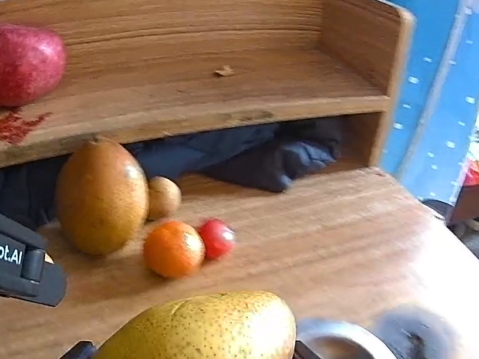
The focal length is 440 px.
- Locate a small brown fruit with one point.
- (x=164, y=196)
